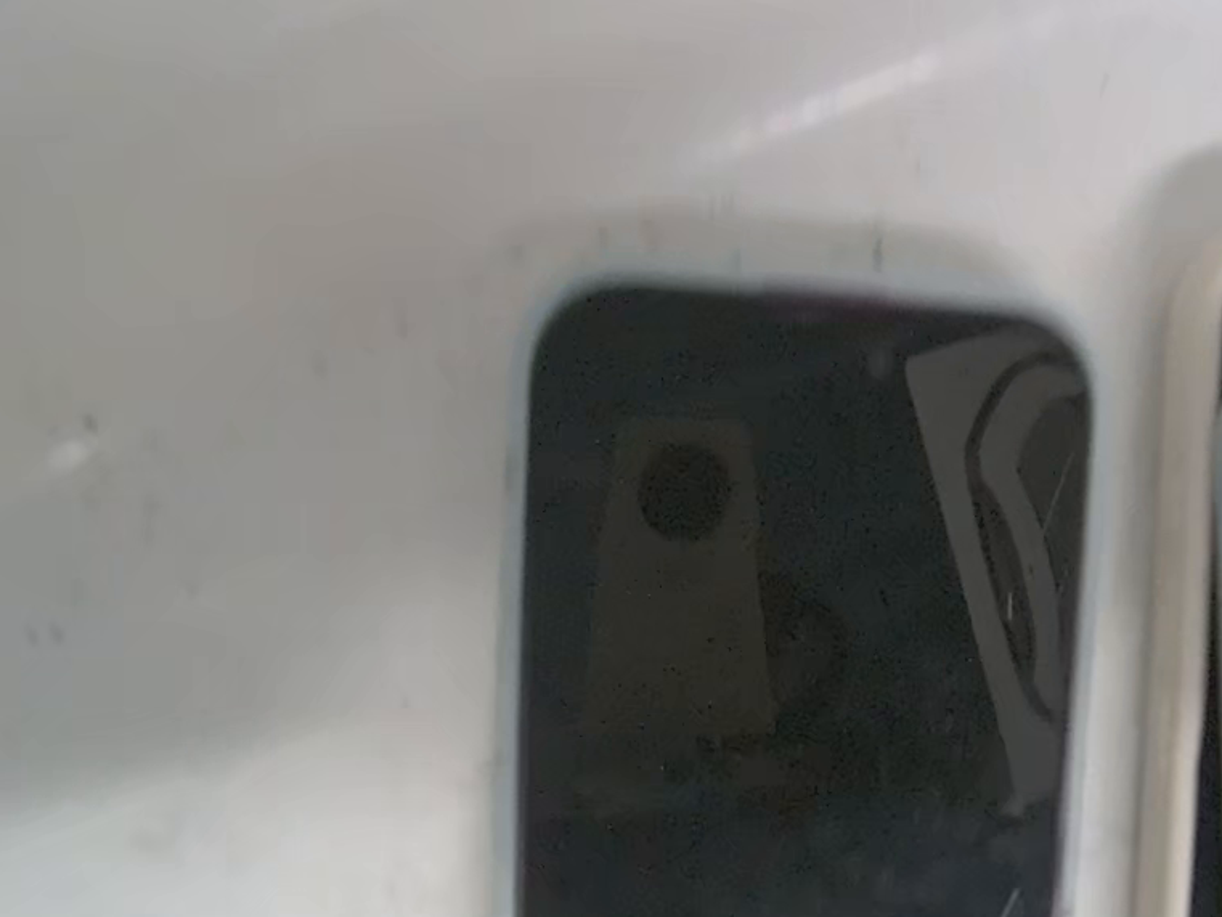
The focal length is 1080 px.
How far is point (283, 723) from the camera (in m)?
0.132
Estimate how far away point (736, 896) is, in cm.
13.8
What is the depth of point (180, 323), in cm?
12.4
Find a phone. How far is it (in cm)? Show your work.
Position in the image: (798, 577)
Endpoints: (516, 872), (1057, 896)
Span in pixels = sqrt((1057 - 516)^2 + (896 - 872)^2) = 542 px
True span: about 7.0 cm
Distance = focal length * true span / span in pixels = 1080 * 7.0 / 542 = 13.9 cm
